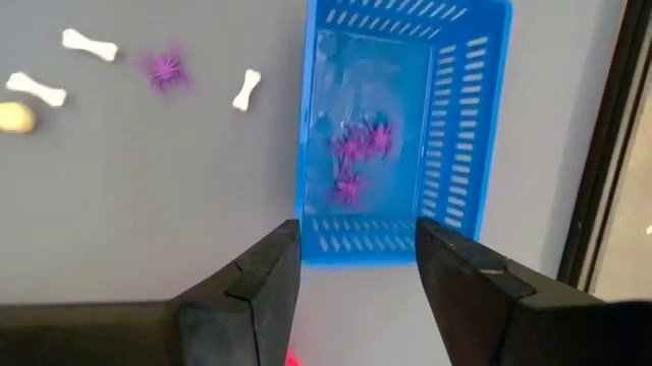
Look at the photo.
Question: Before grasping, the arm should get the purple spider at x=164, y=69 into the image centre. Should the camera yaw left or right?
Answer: Left

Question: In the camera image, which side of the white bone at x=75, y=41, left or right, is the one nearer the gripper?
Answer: Right

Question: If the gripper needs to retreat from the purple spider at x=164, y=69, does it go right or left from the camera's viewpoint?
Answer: Right

